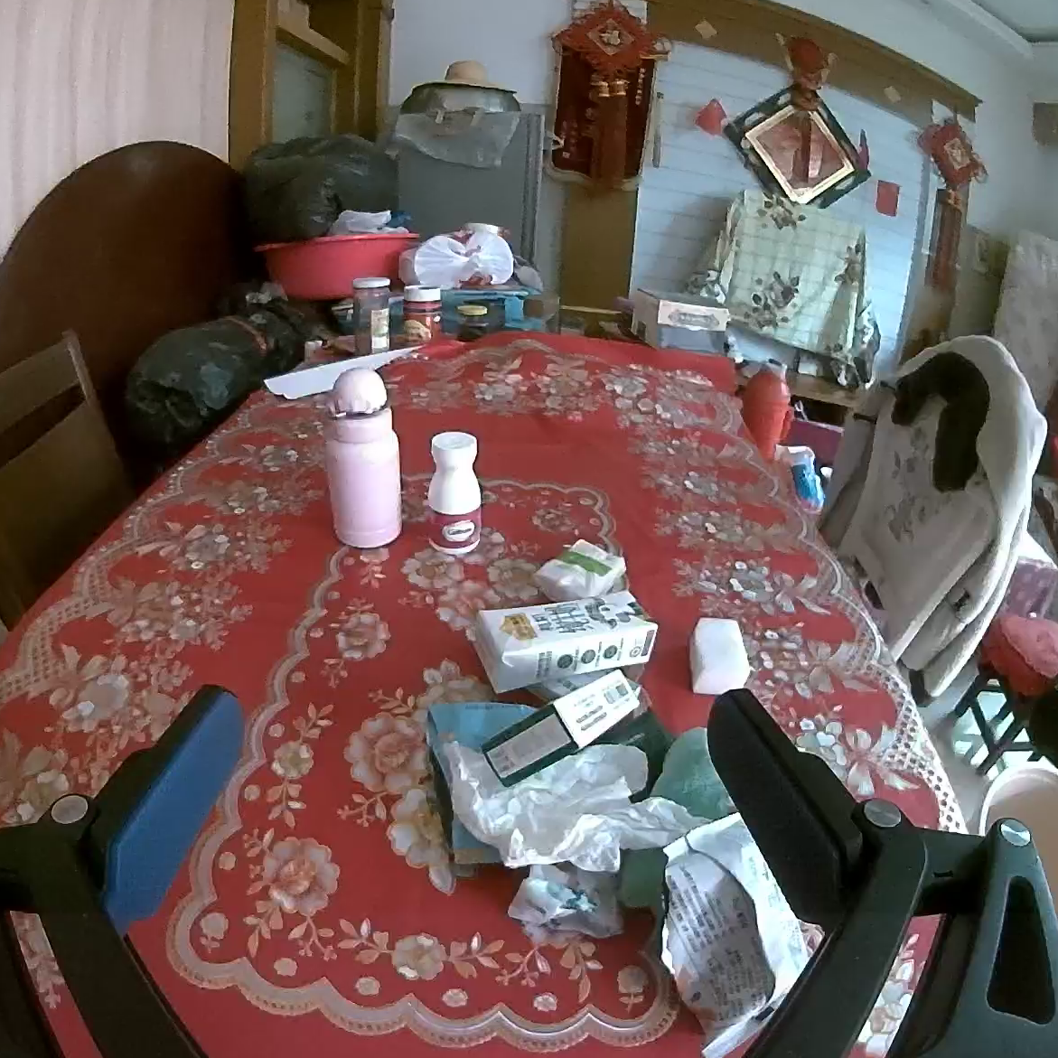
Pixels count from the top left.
I'm curious how wide the pink flask at pixel <360, 443> is. In centimetres, please. Tell me briefly. -> Best guess: 6.7 cm.
If you measured straight from the pink flask at pixel <360, 443> to the white bottle at pixel <455, 496> with a ruler, what would you get in centimetres? Tell me briefly. -> roughly 9.7 cm
